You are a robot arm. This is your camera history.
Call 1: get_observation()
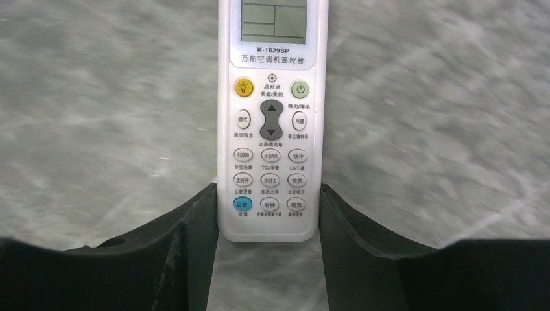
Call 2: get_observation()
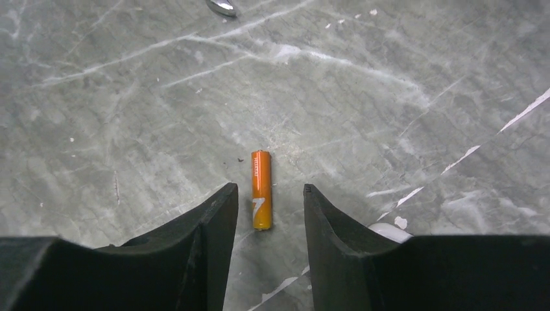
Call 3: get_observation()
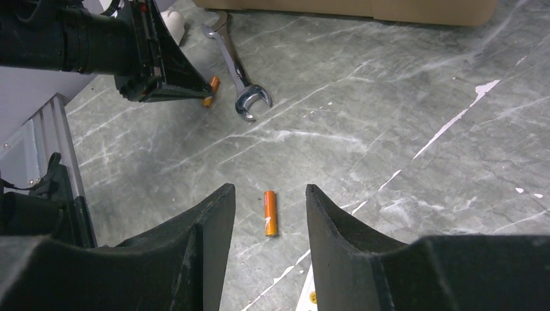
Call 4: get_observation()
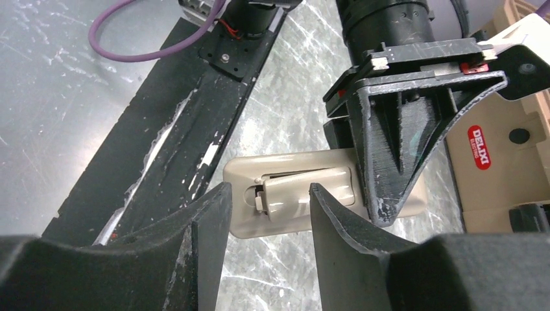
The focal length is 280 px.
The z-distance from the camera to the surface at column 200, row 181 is 0.34 metres.
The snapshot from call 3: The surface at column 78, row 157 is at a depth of 0.44 metres.
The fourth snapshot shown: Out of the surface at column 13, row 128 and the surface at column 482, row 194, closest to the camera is the surface at column 13, row 128.
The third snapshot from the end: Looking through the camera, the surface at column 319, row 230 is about 0.09 metres away.
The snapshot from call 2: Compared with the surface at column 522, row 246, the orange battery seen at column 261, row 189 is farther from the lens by 0.12 metres.
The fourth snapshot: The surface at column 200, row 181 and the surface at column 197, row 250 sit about 0.27 metres from each other.
